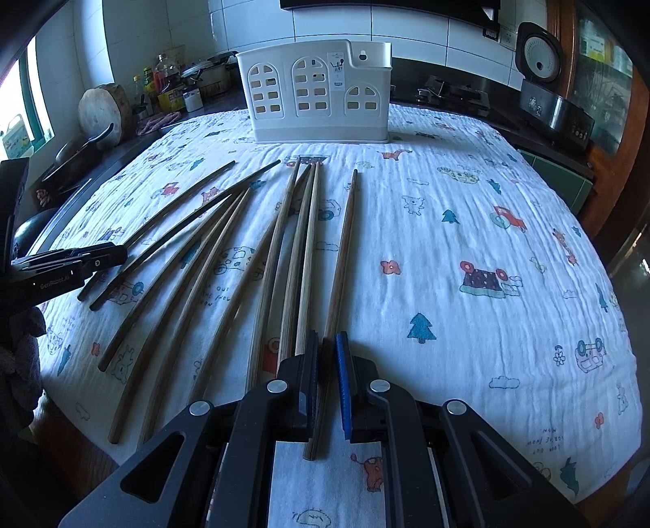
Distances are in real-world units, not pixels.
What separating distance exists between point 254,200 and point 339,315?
0.14m

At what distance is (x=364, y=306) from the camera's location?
0.465 feet

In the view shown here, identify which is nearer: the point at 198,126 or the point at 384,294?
the point at 384,294

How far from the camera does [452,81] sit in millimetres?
726

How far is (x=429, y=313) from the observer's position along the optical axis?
136 millimetres

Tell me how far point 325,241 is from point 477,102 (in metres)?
0.89

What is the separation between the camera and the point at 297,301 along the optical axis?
0.14m

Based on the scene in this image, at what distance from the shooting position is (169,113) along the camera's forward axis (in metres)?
0.67

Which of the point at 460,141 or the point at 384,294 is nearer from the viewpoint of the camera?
the point at 384,294

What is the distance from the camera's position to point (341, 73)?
0.723ft

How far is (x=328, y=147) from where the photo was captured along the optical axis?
0.28m

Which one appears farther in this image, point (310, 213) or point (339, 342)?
point (310, 213)

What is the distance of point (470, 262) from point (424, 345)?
77mm

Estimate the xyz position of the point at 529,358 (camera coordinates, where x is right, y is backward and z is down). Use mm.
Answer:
(127, -109, 51)

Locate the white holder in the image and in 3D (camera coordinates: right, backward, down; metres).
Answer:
[313,93], at (-0.013, -0.246, -0.224)

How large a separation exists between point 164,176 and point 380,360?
35.5cm

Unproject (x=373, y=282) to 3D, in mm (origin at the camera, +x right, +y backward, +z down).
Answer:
(31, -152, 4)

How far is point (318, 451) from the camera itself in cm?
9.5
